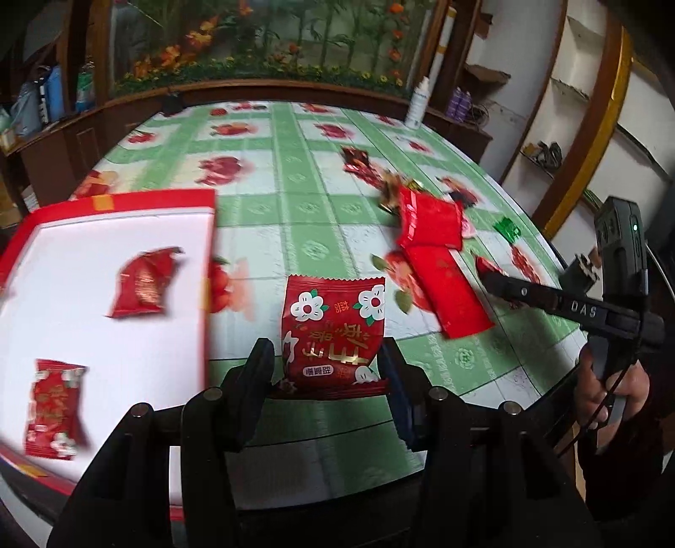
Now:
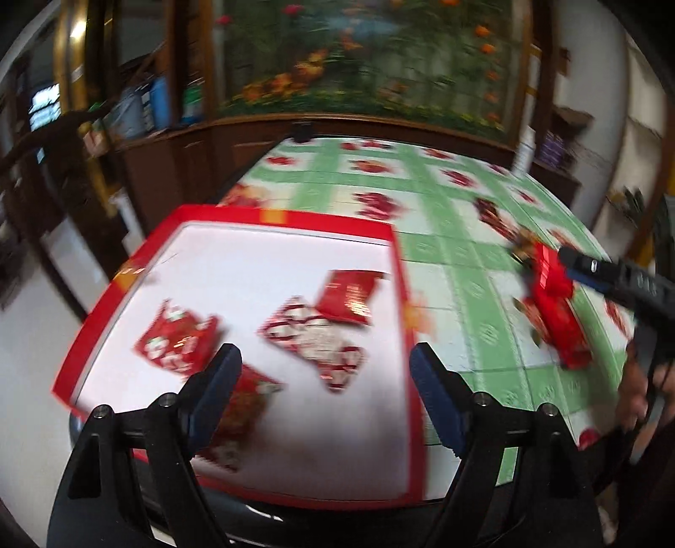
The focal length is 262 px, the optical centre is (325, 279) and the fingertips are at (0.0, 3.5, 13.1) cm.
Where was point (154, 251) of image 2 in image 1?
[13, 262]
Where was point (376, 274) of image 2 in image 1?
[173, 250]
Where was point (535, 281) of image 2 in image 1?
[402, 232]
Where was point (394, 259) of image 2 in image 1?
[211, 228]
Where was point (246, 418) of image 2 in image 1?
[62, 408]
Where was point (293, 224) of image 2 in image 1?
[120, 208]
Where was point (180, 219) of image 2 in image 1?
[34, 223]
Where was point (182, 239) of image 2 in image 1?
[36, 244]
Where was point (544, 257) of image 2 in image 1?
[412, 203]
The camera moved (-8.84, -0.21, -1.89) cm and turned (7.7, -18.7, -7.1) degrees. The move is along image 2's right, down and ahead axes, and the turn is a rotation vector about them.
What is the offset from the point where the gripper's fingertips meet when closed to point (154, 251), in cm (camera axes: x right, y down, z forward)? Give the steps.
In image 1: (13, 262)
Lens distortion: too large to triangulate
Depth ≈ 22.9 cm
Right of the camera ≈ -17.7 cm
Down from the camera ≈ -2.8 cm
Offset = (right, down, depth) - fingertips = (-17.7, -2.8, 22.9) - (0.0, 3.5, 13.1) = (-17.7, -6.3, 9.8) cm
If I closed now, would that point be between the fingertips? no
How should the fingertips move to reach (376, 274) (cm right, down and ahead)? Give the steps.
In image 1: (173, 250)
Lens distortion: too large to triangulate
Depth ≈ 21.4 cm
Right of the camera = (x - centre x) × depth / focal length = (376 - 325) × 21.4 / 262 = 4.2 cm
Down from the camera = (y - centre y) × depth / focal length = (274 - 279) × 21.4 / 262 = -0.4 cm
Offset = (right, down, depth) - fingertips = (4.2, -0.4, 21.4) - (0.0, 3.5, 13.1) = (4.2, -3.9, 8.3) cm
If I closed now, would that point be between the fingertips? no
